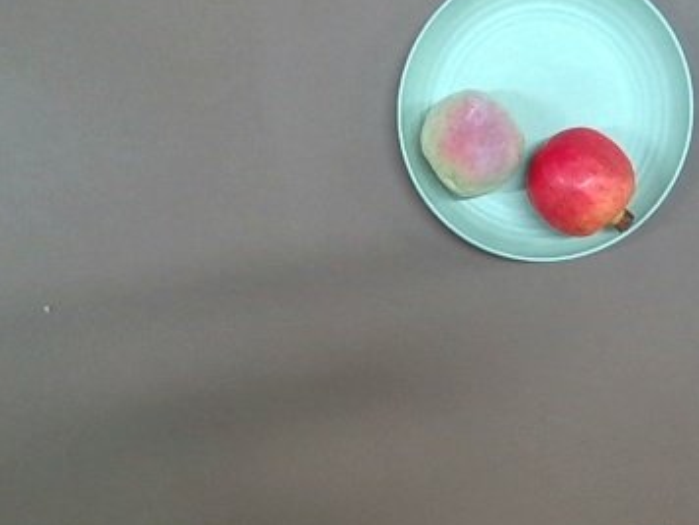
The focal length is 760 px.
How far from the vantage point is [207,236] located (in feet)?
2.10

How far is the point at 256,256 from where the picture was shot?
636 millimetres

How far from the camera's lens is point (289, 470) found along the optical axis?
664mm

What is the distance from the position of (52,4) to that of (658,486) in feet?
2.06

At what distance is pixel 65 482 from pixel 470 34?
509 millimetres

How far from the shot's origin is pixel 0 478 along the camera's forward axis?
0.70 meters

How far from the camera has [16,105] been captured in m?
0.64

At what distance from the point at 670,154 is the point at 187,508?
502 millimetres

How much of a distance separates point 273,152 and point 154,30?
0.13 meters

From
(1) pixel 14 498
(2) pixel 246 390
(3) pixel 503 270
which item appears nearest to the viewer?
(3) pixel 503 270

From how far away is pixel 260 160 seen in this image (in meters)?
0.62

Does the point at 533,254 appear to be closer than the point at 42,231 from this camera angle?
Yes

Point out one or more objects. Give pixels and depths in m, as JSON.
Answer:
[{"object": "green plate", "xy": [544, 20], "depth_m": 0.570}]

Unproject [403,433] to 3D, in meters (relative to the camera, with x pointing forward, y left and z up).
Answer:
(0.644, -0.047, -0.145)

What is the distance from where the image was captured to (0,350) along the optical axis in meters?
0.68

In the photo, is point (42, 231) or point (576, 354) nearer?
point (576, 354)

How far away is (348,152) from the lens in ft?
2.01

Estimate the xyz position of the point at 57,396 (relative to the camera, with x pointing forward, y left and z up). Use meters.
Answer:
(0.681, 0.243, -0.113)
